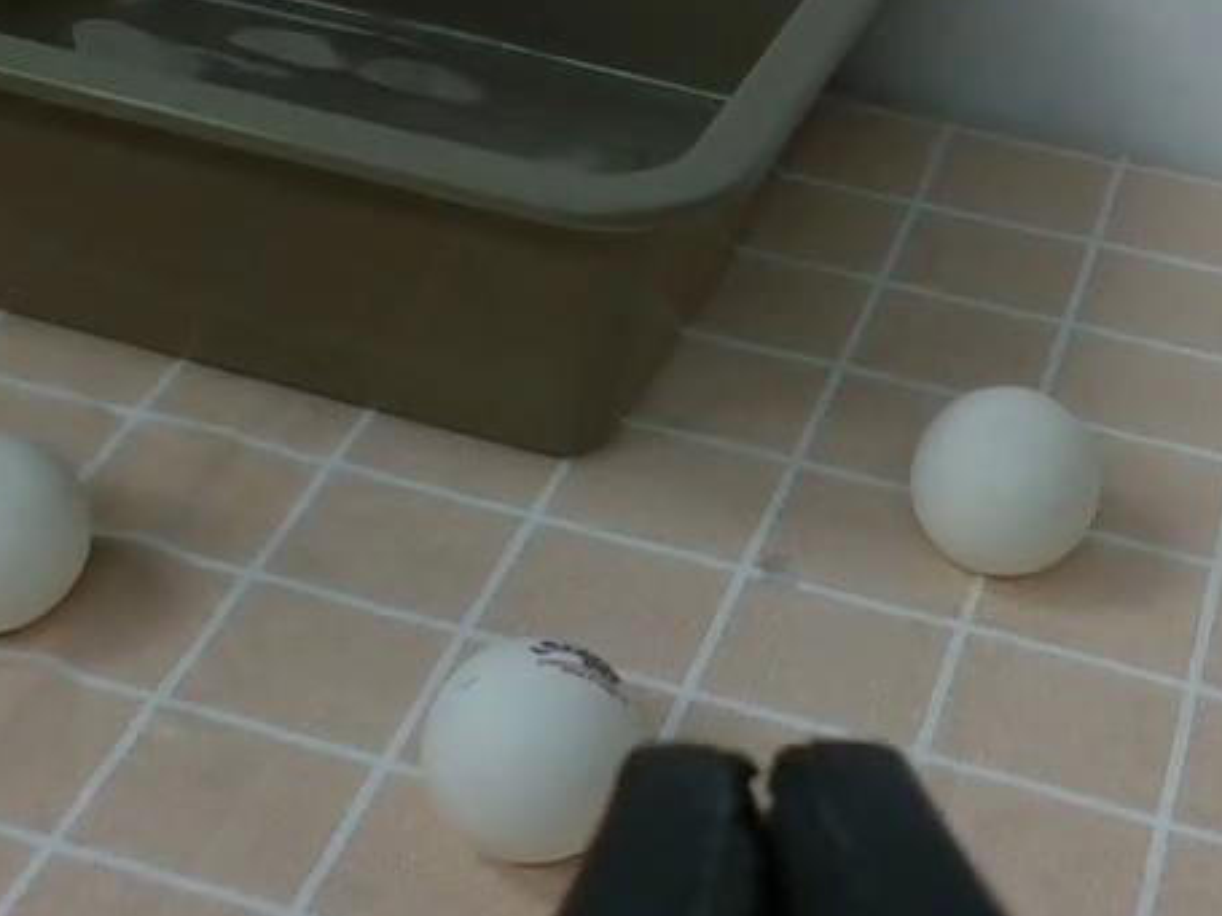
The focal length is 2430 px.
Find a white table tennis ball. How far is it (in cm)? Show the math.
Location: (1008, 447)
Endpoints: (911, 482), (1099, 482)
Size in pixels = 1099 - 911 = 188 px
Actual size ≈ 3.9 cm
Distance = focal length * actual size / size in pixels = 2430 * 3.9 / 188 = 50.4 cm
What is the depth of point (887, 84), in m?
0.696
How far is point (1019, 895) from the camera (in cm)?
45.0
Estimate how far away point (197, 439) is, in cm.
54.5
